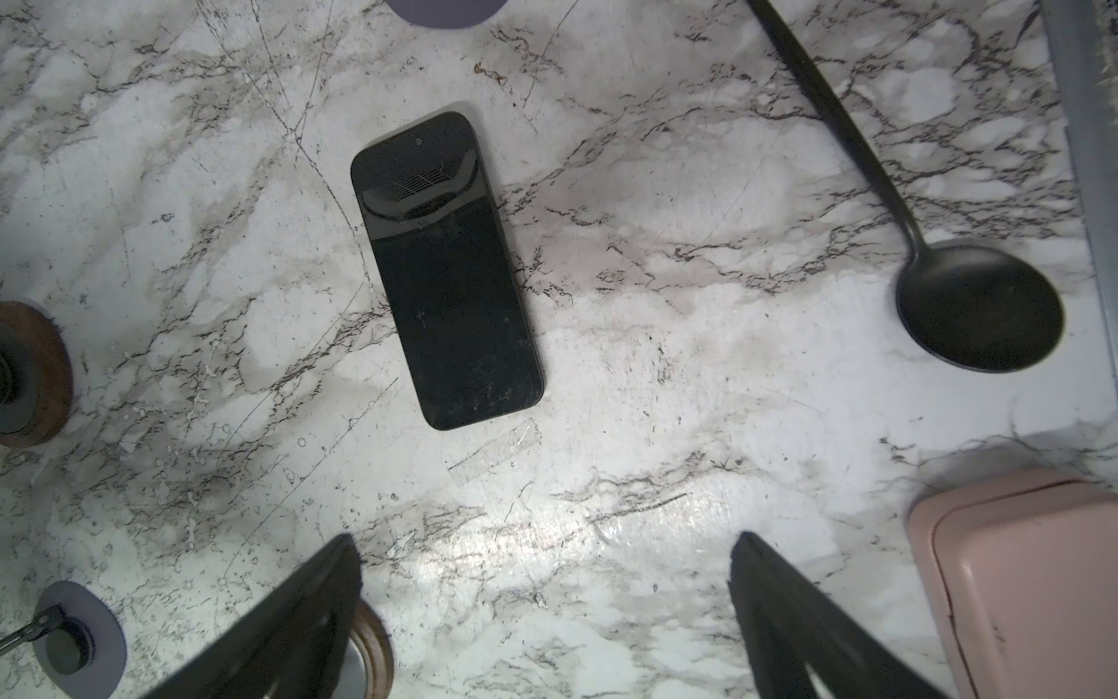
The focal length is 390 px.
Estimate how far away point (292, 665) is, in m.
0.074
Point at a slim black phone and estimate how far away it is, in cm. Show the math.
Pixel: (421, 183)
Edges: (385, 290), (507, 253)
Size in pixels = √((507 − 385)² + (290 − 253)²) = 127 px
True size ≈ 6.9 cm
Distance from the camera = focal length × true size / size in pixels = 390 × 6.9 / 127 = 21.2 cm
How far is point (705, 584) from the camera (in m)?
0.203
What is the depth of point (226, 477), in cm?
24.8
